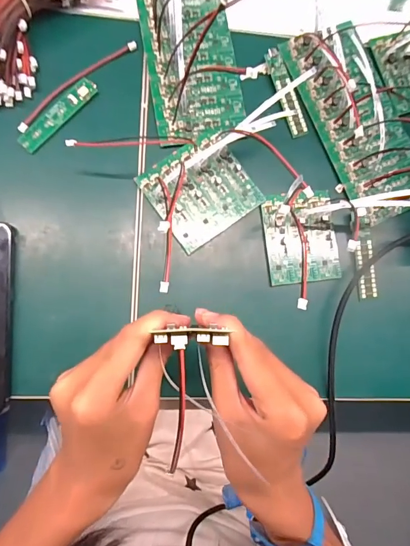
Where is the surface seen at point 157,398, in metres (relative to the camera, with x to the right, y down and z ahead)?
(-0.029, 0.077, 0.234)

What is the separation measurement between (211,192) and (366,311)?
0.180 m

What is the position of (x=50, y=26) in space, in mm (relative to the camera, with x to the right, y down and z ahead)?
(-141, -225, 349)

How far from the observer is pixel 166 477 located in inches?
16.59

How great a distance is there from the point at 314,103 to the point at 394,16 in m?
0.118

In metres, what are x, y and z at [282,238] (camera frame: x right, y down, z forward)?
(0.071, -0.031, 0.351)

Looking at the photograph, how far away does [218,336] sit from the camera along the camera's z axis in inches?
7.95

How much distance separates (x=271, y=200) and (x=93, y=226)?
161 mm

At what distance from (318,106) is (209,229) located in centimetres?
16.1

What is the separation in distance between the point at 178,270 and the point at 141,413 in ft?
0.476

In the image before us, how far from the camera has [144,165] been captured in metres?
0.348

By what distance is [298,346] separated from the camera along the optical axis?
0.352 metres

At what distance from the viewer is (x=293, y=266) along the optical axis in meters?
0.348

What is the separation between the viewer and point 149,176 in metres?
0.339

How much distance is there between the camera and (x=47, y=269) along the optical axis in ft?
1.078

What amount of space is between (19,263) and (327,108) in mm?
316

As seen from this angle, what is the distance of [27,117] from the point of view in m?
0.337

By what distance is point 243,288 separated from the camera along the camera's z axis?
1.148 feet
